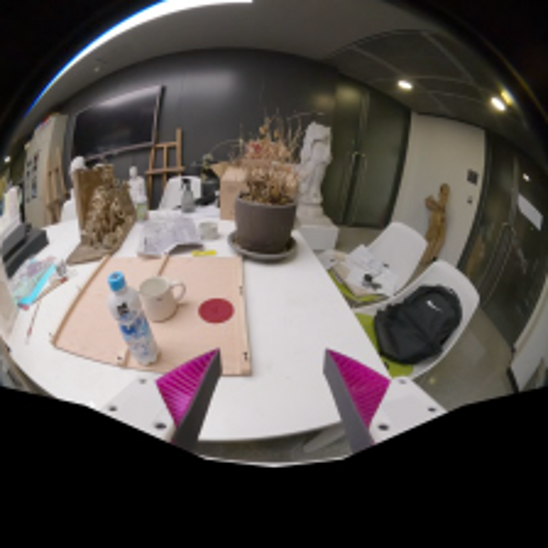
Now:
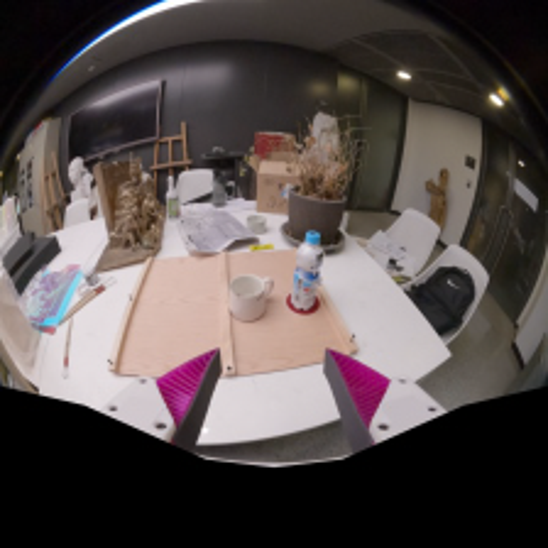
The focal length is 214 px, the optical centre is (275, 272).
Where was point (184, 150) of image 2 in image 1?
[178, 157]
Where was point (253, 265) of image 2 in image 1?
[187, 269]
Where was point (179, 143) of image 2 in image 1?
[174, 149]
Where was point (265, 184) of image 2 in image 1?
[228, 191]
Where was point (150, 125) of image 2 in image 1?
[147, 131]
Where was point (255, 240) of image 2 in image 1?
[199, 246]
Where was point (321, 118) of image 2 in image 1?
[314, 128]
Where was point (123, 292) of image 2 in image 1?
[76, 283]
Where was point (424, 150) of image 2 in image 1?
[425, 165]
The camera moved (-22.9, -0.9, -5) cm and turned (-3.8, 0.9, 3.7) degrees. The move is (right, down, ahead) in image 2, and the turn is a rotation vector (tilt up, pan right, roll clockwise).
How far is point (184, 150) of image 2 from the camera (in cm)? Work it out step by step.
In image 1: (178, 157)
Lens distortion: too large to triangulate
Depth by eye ~ 204.6 cm
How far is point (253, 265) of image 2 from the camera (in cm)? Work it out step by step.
In image 1: (187, 269)
Lens distortion: too large to triangulate
Depth by eye ~ 70.6 cm
